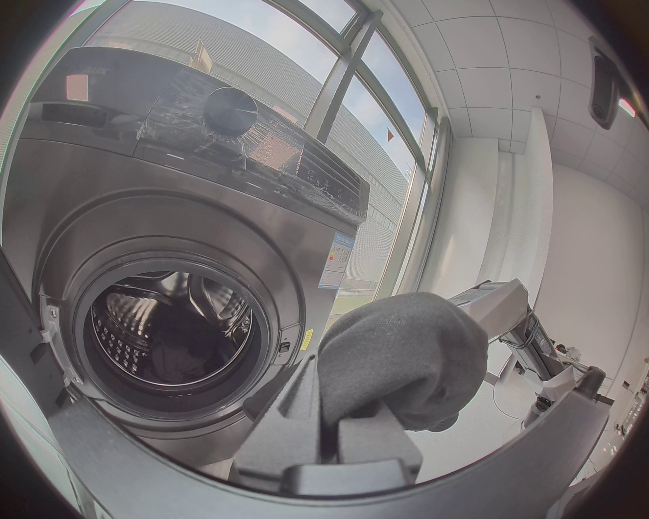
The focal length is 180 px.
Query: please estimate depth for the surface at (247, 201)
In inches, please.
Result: 7.7
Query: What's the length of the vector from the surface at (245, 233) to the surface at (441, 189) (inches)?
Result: 100.7
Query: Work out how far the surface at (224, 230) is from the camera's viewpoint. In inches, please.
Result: 7.6
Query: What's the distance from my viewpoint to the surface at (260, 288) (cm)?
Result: 25.3
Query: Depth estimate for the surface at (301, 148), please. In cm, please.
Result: 22.1
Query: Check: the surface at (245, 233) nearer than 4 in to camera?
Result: no
